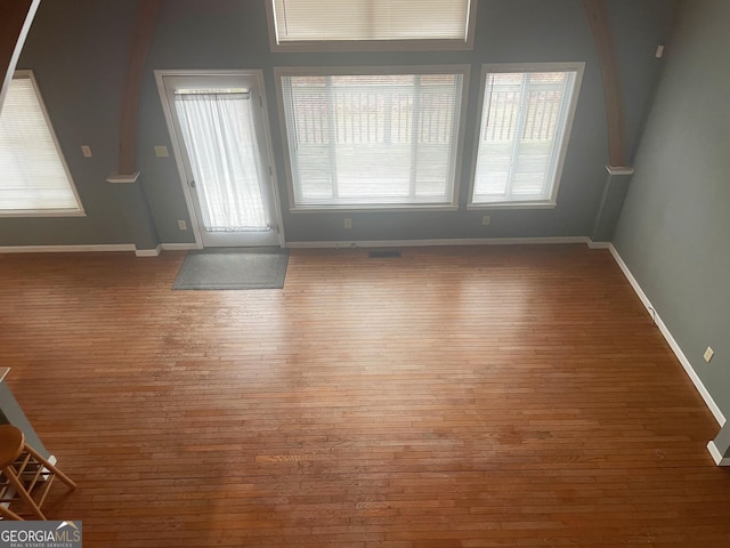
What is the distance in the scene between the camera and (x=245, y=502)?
338 cm

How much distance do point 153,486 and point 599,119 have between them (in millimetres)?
5369

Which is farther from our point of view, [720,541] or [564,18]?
[564,18]

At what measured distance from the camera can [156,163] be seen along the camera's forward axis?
17.9 feet

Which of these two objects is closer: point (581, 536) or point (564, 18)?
point (581, 536)

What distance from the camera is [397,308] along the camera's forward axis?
16.6 ft

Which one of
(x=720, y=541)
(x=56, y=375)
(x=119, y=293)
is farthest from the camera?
(x=119, y=293)

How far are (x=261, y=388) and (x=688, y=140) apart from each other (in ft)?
14.3

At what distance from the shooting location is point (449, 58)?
4.84 meters

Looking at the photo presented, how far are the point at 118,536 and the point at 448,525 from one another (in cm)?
217

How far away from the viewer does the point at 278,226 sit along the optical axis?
5891mm

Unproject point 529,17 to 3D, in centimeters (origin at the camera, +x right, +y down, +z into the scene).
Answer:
(156, -242, 463)

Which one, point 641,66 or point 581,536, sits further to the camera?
point 641,66

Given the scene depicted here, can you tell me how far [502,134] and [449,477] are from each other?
11.8 feet

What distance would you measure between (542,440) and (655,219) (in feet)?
8.73

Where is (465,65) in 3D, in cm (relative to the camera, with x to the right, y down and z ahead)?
(100, -207, 487)

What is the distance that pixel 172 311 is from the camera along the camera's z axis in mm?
5109

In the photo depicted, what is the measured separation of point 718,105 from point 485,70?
2.01 metres

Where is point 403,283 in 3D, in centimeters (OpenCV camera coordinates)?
(42, 11, 541)

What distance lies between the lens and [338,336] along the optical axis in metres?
4.75

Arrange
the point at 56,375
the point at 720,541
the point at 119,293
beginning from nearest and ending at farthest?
the point at 720,541
the point at 56,375
the point at 119,293

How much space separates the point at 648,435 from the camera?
3.76 metres

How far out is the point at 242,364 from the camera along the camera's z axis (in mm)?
4453
